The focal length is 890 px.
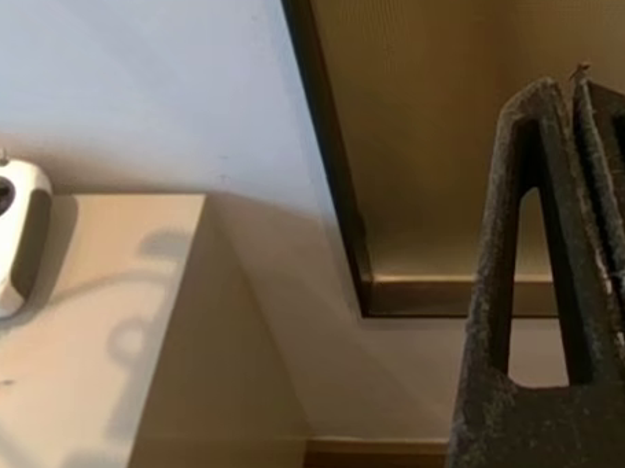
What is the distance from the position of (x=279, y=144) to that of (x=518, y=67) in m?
0.23

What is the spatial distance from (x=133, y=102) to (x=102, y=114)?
36mm

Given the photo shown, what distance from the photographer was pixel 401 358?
1102 millimetres

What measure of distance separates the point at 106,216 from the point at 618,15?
502 millimetres

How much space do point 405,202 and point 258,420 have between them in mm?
336

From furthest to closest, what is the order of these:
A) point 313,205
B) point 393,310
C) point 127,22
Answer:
point 393,310 > point 313,205 > point 127,22

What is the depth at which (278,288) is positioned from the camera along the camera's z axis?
1.00 meters

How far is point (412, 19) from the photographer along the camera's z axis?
2.221 ft

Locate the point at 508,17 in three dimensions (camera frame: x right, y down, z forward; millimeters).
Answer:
(151, -167, 658)

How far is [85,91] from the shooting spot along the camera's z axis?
2.571 feet

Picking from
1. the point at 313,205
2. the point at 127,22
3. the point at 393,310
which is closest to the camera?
the point at 127,22

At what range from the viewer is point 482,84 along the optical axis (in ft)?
2.37

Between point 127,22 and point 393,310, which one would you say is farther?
point 393,310

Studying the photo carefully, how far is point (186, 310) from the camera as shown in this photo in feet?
2.70

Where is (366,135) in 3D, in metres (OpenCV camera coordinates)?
(0.050, -0.089, 0.797)

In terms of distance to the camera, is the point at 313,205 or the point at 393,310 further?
the point at 393,310

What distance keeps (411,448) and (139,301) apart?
63.1cm

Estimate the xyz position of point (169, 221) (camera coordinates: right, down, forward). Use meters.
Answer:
(-0.127, -0.014, 0.854)

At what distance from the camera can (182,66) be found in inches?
29.23

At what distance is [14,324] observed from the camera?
80.8 centimetres

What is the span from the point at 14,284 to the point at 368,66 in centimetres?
35.0

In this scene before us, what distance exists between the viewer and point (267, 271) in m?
0.97
